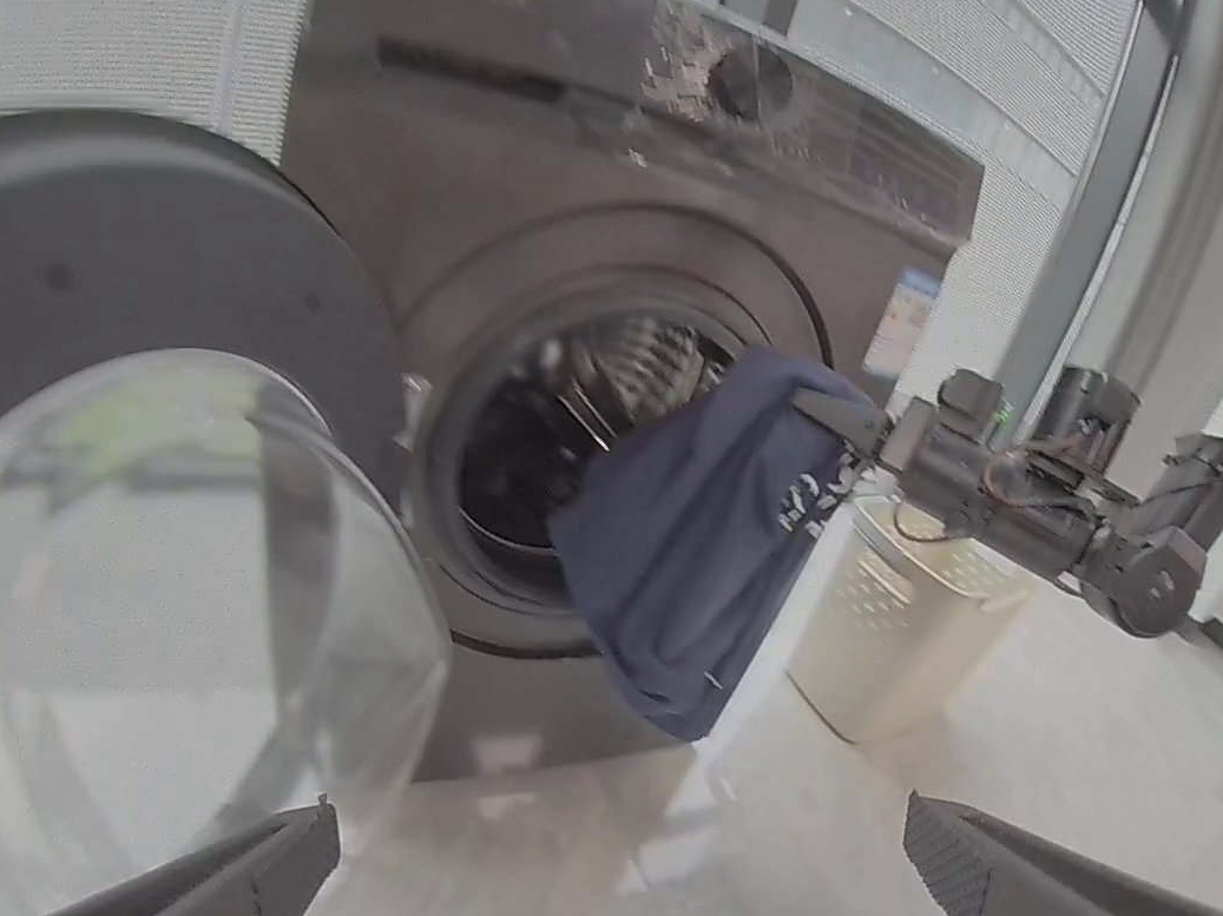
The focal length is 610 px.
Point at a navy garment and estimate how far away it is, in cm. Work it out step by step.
Position in the image: (684, 539)
Edge pixels: (608, 663), (787, 356)
Apparent span = √((787 − 608)² + (663 − 356)²) = 355 px
Actual span ≈ 26.4 cm
Distance from the camera = focal length × actual span ÷ apparent span = 610 × 26.4 ÷ 355 = 45.4 cm
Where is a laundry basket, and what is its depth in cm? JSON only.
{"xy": [905, 620], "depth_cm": 85.2}
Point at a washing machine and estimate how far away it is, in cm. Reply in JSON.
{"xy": [590, 193], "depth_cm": 39.4}
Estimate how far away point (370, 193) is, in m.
0.346
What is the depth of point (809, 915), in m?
0.675
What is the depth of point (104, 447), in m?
0.167
